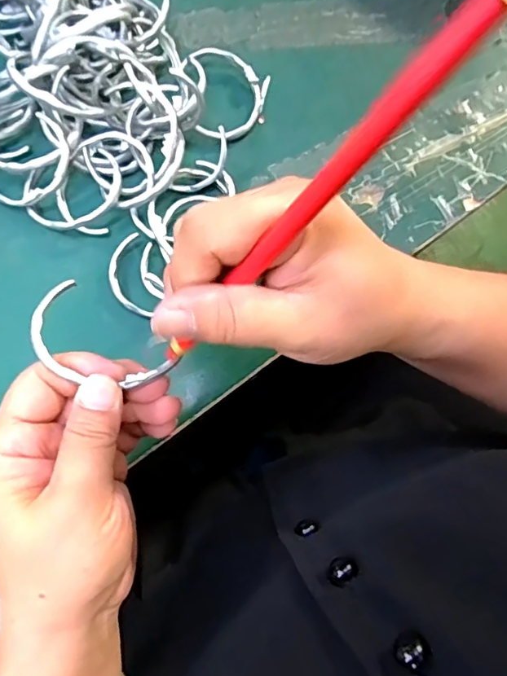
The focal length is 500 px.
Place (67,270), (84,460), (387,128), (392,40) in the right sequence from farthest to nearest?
1. (392,40)
2. (67,270)
3. (84,460)
4. (387,128)

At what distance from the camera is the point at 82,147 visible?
12.18 inches

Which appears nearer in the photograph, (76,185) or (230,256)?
(230,256)

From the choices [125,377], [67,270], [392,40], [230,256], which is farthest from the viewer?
[392,40]

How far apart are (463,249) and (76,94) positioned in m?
0.948

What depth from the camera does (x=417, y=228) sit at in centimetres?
32.8

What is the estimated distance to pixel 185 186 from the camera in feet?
1.059

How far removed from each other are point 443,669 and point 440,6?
0.418m

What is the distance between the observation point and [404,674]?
15.5 cm

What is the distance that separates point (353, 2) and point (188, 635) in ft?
1.428

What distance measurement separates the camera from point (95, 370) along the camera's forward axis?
20.7 cm

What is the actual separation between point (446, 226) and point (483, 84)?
0.116 metres

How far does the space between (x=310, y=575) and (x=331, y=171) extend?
0.158 m

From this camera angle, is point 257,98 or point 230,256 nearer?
point 230,256

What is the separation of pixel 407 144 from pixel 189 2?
195mm

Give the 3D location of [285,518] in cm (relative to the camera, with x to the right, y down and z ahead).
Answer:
(1.6, 9.2, 25.7)

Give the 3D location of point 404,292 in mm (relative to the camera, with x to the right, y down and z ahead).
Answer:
(57, -17, 191)

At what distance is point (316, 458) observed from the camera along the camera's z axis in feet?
1.066

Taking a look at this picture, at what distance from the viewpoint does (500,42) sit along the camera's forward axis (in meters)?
0.364

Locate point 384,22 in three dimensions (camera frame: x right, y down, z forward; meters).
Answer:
(0.096, -0.233, 0.367)

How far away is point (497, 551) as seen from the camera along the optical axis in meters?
0.177

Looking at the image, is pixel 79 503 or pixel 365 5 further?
pixel 365 5

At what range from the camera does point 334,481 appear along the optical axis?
27.8cm
